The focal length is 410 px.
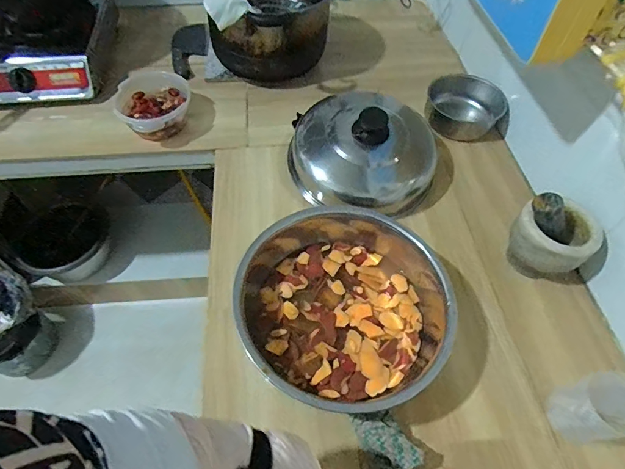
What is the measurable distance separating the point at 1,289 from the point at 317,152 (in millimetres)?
982

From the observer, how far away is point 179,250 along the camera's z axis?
132.8 cm

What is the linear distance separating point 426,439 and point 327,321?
189 millimetres

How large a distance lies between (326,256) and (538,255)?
0.303 metres

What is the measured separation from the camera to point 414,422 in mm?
542

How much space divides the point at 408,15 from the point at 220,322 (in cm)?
93.0

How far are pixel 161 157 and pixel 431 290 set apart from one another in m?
0.563

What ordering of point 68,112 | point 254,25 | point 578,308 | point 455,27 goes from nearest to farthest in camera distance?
1. point 578,308
2. point 254,25
3. point 68,112
4. point 455,27

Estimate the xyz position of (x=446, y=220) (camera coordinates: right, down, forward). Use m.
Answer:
(0.231, -0.026, 0.722)

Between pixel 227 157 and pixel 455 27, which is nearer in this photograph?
pixel 227 157

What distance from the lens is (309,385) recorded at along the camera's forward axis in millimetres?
531

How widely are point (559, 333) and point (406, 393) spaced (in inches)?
12.08

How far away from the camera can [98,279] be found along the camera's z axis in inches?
47.52

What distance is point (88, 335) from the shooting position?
1.240 metres

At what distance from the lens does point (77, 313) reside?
1.240 metres

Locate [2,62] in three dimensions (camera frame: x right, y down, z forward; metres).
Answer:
(-0.623, -0.345, 0.769)

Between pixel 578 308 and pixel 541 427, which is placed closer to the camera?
pixel 541 427

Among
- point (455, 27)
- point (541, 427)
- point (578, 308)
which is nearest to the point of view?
point (541, 427)

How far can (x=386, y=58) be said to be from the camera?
1114 millimetres

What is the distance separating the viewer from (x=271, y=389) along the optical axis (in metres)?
0.553

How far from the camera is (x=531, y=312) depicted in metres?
0.646

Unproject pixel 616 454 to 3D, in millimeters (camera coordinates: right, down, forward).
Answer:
(373, 270, 535)
